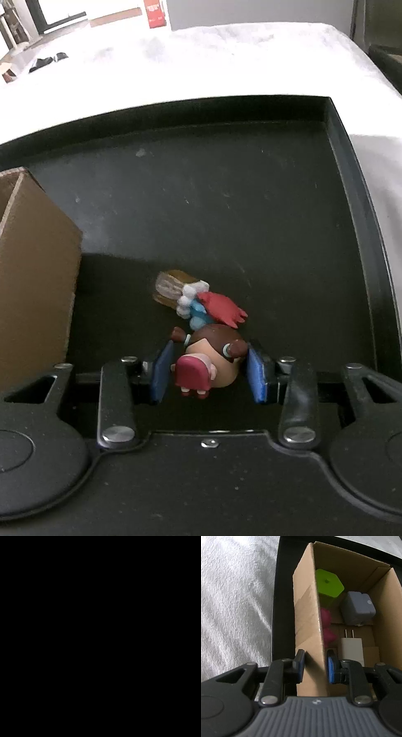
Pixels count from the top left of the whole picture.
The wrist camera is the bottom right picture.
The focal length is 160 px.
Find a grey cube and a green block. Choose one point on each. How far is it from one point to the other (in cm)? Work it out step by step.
Grey cube: pixel (358, 608), depth ≈ 23.2 cm
Green block: pixel (329, 585), depth ≈ 22.9 cm
Offset in the image plane ≈ 5.4 cm
Depth offset = 23.2 − 22.9 = 0.3 cm
Total distance = √(offset in the image plane² + depth offset²) = √(5.4² + 0.3²) = 5.4 cm
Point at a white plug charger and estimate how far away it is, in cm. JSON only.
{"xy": [351, 647], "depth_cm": 22.1}
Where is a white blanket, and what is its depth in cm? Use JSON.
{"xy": [210, 579], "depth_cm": 23.2}
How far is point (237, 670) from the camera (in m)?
0.08
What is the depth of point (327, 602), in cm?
23.1
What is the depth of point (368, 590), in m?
0.30
